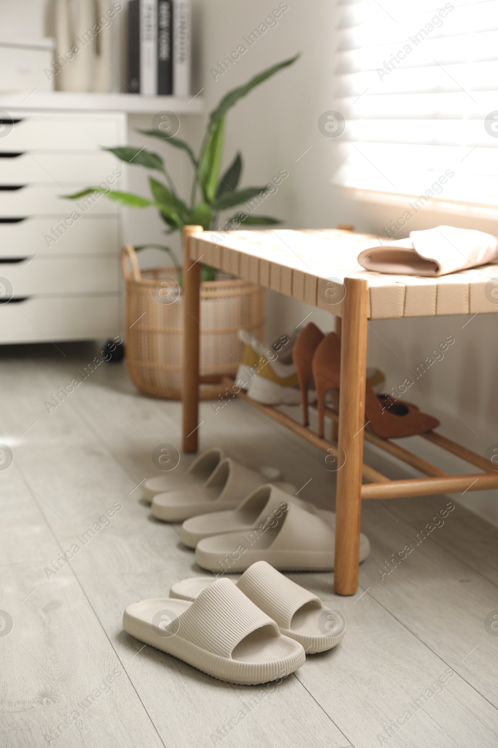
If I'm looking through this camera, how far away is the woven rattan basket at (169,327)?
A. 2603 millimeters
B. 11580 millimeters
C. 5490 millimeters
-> A
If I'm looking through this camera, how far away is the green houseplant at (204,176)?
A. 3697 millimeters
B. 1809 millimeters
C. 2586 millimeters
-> C
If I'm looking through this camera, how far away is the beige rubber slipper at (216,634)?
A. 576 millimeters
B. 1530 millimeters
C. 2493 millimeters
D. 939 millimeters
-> B
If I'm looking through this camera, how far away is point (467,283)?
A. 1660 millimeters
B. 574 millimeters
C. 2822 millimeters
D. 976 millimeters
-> A
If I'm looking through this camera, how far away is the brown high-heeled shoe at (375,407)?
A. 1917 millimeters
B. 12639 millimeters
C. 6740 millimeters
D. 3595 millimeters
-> A
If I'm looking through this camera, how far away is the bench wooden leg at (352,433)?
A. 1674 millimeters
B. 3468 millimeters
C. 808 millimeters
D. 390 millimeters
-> A
